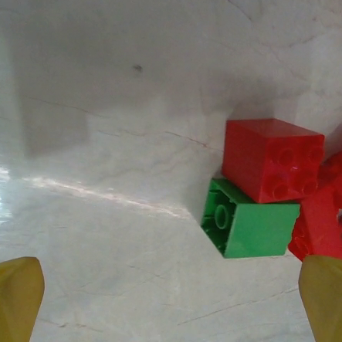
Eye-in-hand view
Operator: Determine the left-right offset of the green square studded brick at pixel column 249, row 222 from the fingertips.
(A) right by 0.040 meters (B) left by 0.040 meters
Robot: (A)
Operator: Work out where to send the fingers, relative to themselves, to reach the red square studded brick at pixel column 272, row 159.
(A) right by 0.046 meters; up by 0.013 meters; forward by 0.051 meters (B) left by 0.046 meters; up by 0.013 meters; forward by 0.051 meters
Robot: (A)
Operator: How far must the end effector move forward until its tips are level with the green square studded brick at pixel column 249, row 222?
(A) 0.053 meters (B) 0.031 meters
Robot: (A)
